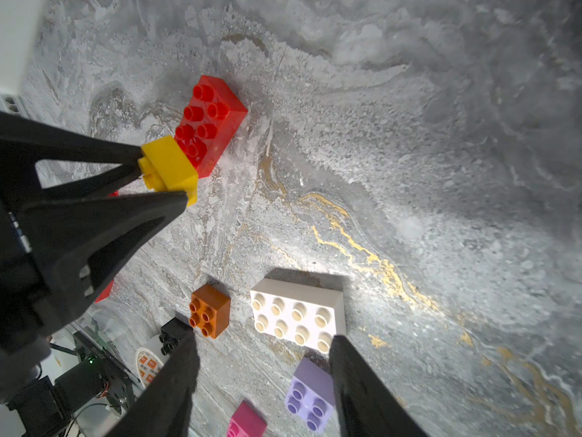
Is the yellow brick @ (170, 173) higher or lower than the gripper's aim point in the wrist camera, and by what distance?
Answer: Around 3.9 cm up, I think.
How far would my fingertips travel in a straight line to get to the small orange lego brick @ (209, 306)?
Answer: 13.5 cm, roughly.
I need to know whether the lilac brick @ (311, 403) is less than 7 cm from the hand's fingertips.
Answer: no
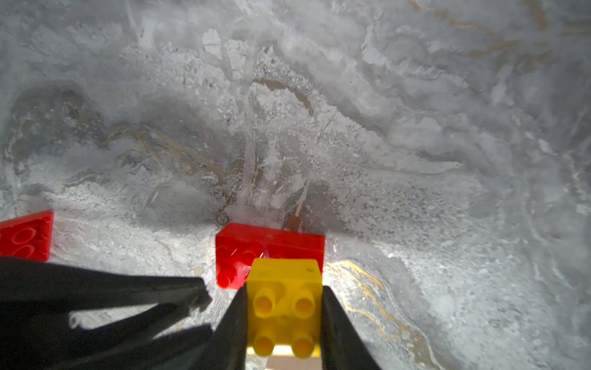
Is the small yellow plastic brick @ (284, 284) higher or lower than the gripper's aim point in the wrist camera, and by what distance?
Answer: Around 1.5 cm up, I think.
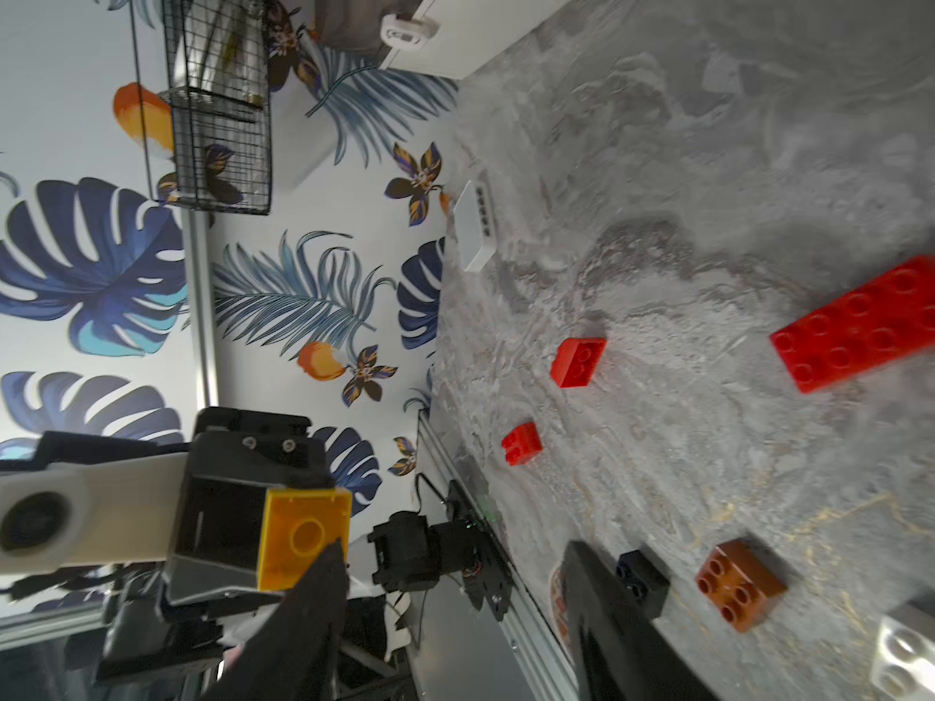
Is the small orange lego brick @ (738, 582) higher or lower than the gripper's aim point in the wrist camera, and by what distance?
Answer: Around 12.6 cm down, I think.
